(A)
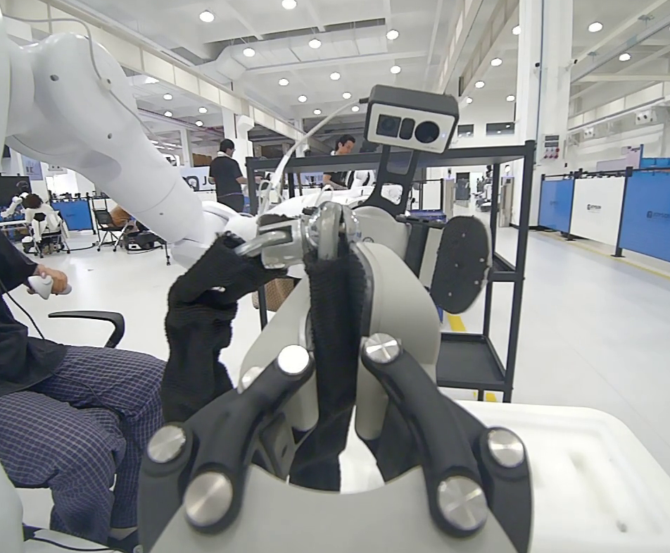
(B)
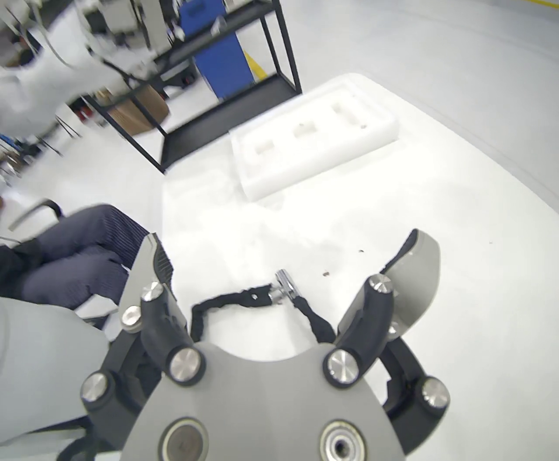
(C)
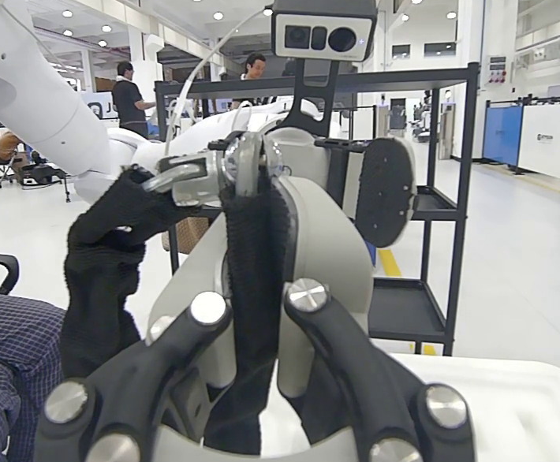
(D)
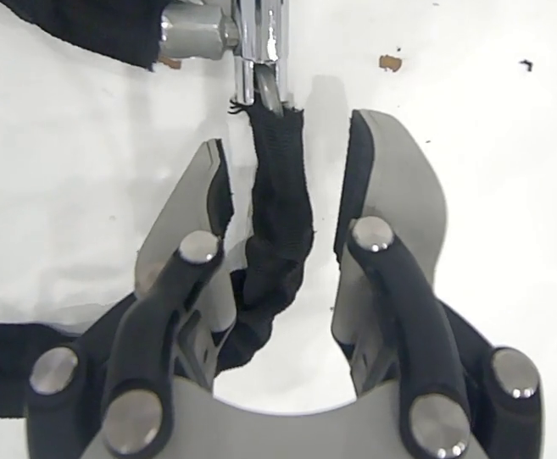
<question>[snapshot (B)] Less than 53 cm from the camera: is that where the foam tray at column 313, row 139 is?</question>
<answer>Yes</answer>
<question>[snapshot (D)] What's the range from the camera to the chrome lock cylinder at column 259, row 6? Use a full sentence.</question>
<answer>The scene depth at the chrome lock cylinder at column 259, row 6 is 10.7 cm.</answer>
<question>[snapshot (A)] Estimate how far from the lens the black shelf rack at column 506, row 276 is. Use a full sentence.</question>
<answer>The camera is separated from the black shelf rack at column 506, row 276 by 89.8 cm.</answer>
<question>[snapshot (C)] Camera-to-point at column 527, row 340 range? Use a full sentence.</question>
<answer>The point at column 527, row 340 has a depth from the camera of 165.5 cm.</answer>
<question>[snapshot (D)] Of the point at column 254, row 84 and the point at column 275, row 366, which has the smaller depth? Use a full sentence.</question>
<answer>Between the point at column 254, row 84 and the point at column 275, row 366, the one more in the foreground is the point at column 254, row 84.</answer>
